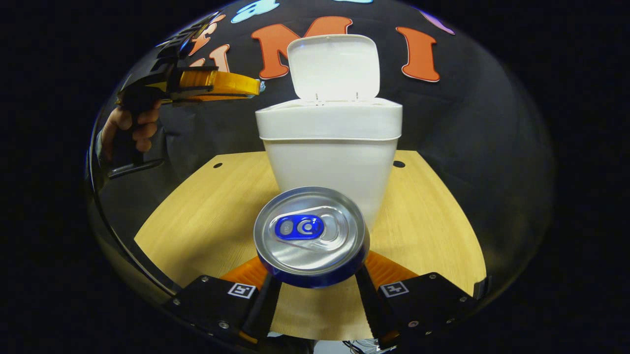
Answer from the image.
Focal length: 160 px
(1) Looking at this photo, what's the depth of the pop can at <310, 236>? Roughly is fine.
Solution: About 4 in
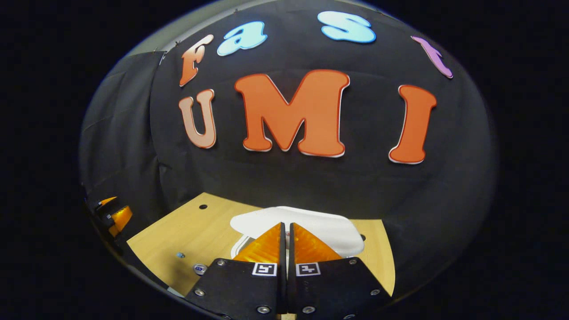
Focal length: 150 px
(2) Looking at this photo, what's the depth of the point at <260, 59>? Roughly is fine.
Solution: About 14 in
